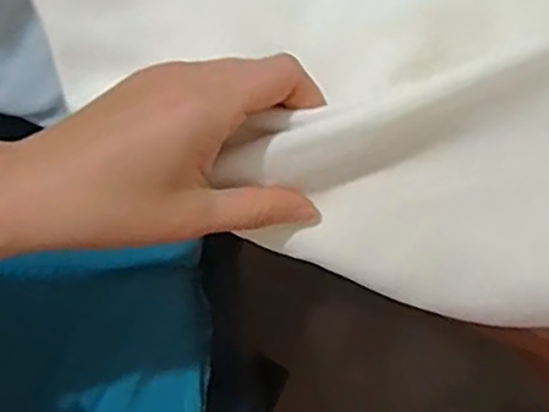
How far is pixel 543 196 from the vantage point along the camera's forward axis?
1.123 ft

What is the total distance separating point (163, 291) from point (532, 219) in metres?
0.228

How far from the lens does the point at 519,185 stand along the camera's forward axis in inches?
13.41

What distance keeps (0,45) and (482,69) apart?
25.3cm

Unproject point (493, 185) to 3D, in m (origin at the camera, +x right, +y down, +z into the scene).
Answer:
(0.109, -0.010, 0.341)

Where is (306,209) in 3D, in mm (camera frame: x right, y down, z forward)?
(17, 1, 335)

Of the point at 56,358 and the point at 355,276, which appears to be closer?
the point at 355,276

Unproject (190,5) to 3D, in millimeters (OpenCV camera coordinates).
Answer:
(-41, -102, 363)

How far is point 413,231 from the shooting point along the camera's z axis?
0.347 m

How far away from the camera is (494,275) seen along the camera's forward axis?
0.354 meters

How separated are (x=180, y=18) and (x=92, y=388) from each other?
220mm

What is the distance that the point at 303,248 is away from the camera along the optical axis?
1.148 feet

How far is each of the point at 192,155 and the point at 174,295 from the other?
0.180 m

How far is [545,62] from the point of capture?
31.8 centimetres

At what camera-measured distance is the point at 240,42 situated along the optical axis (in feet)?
1.181

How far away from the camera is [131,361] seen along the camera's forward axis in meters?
0.449

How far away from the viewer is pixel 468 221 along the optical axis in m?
0.346

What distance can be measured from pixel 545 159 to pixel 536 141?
1.1 cm

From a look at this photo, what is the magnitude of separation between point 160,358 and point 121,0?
211 mm
